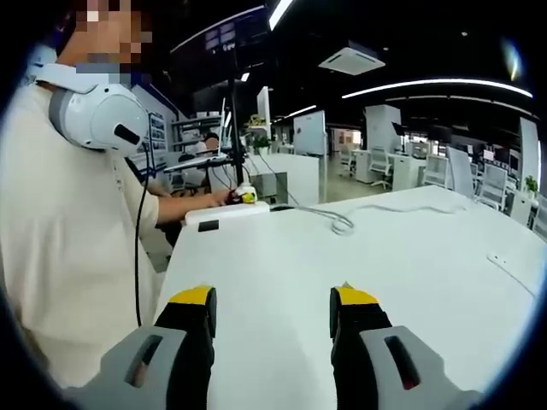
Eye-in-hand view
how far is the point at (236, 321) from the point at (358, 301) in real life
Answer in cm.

14

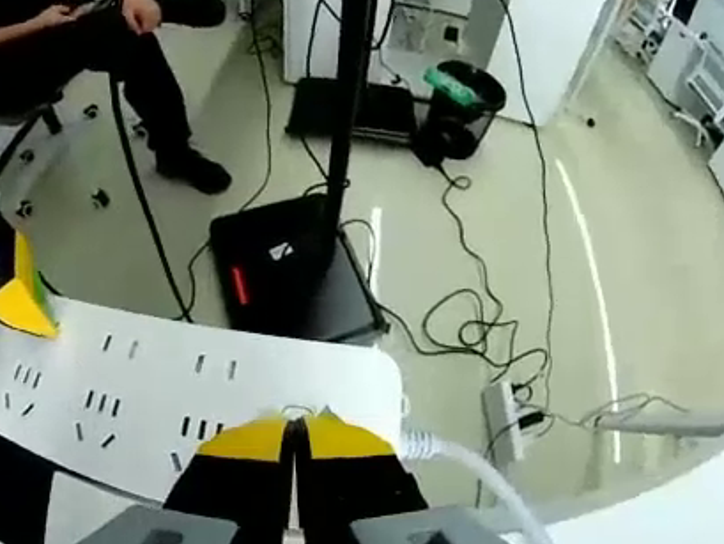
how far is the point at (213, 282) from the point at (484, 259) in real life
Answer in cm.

81

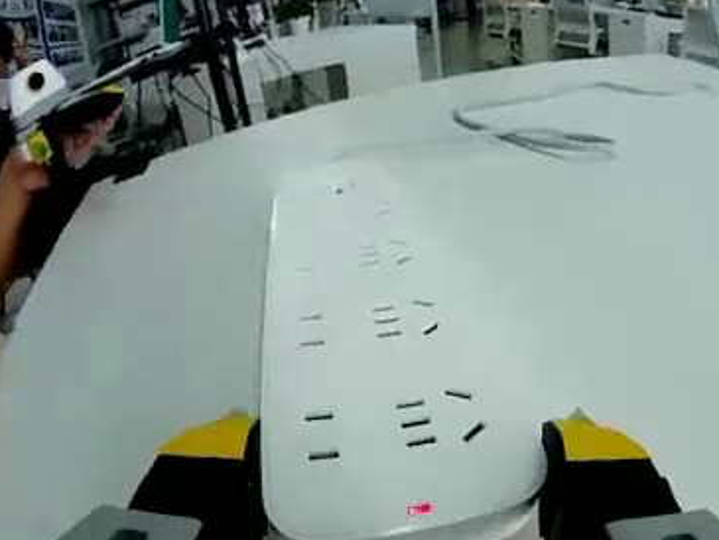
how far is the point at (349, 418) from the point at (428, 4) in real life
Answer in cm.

237

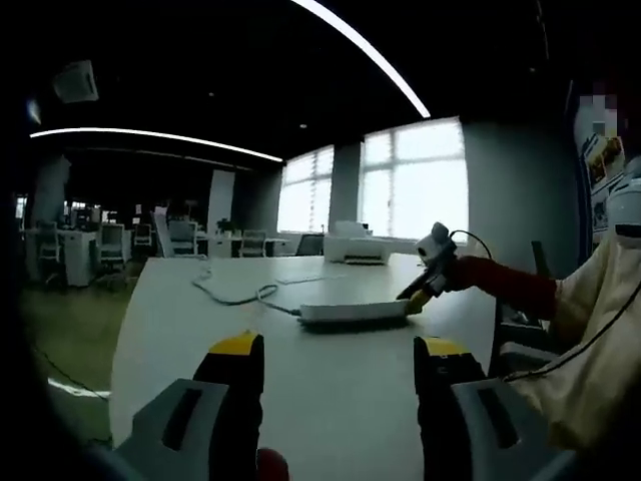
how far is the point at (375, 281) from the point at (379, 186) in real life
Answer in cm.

264

